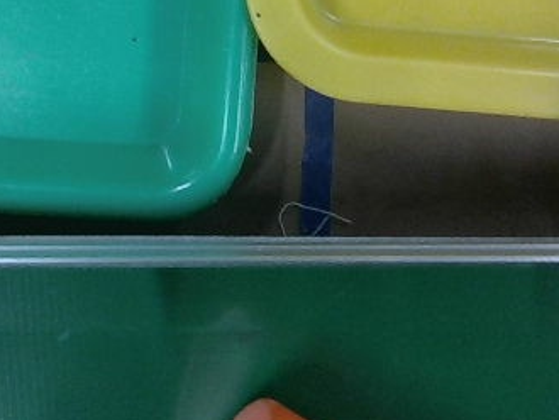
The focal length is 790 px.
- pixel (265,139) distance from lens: 26.6 cm
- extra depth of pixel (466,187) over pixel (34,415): 7.9 cm
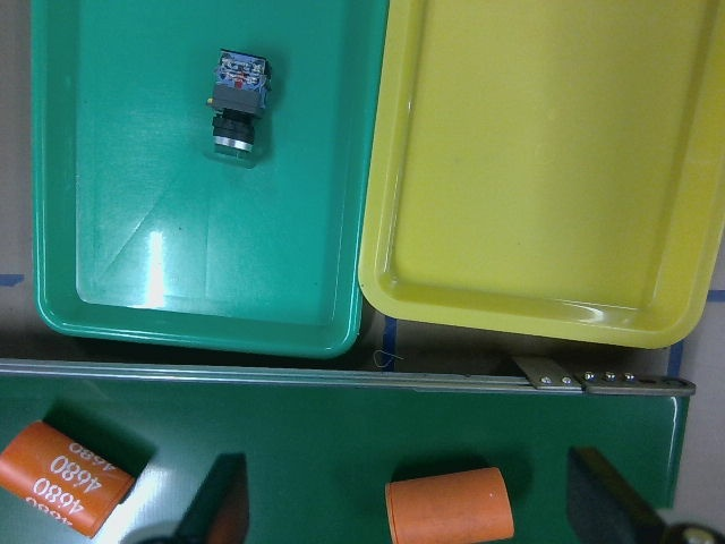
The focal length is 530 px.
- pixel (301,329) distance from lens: 42.7 cm
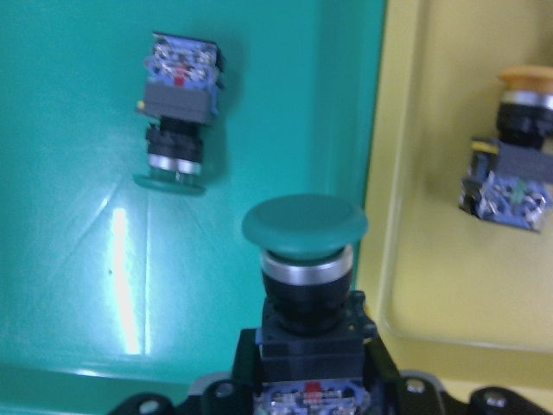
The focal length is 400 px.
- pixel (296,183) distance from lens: 23.4 cm
